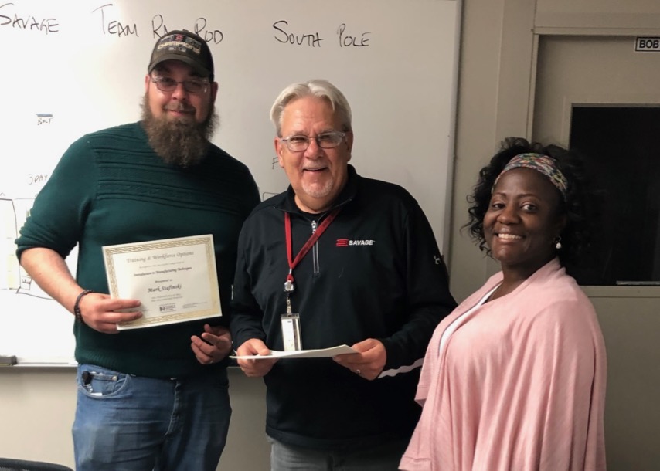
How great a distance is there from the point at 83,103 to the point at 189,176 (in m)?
0.74

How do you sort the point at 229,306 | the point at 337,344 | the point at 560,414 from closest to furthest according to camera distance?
1. the point at 560,414
2. the point at 337,344
3. the point at 229,306

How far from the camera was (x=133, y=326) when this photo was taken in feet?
5.06

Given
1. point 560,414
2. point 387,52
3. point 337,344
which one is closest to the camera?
point 560,414

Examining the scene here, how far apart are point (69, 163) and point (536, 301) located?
1502 mm

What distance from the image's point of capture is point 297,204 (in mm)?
1570

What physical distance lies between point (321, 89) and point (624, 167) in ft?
4.84

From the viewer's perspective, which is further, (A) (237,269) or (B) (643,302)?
(B) (643,302)

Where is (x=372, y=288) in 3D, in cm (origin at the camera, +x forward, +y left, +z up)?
(145, -12, -16)

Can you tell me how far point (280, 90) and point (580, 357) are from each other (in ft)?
4.95

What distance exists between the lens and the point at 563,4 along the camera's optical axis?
199 centimetres

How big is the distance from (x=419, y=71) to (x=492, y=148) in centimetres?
44

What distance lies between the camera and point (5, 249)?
209 cm

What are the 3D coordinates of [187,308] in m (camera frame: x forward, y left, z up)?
(1.60, 0.47, -0.24)

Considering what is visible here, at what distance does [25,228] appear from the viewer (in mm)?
1640

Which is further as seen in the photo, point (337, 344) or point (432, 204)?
point (432, 204)

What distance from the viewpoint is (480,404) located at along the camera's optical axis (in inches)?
47.8

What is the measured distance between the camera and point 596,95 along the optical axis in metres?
2.09

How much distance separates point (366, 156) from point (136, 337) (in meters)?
1.14

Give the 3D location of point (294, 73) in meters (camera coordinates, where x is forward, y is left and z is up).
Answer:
(2.04, 0.15, 0.67)

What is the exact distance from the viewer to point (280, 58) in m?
2.02

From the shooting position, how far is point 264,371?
147cm
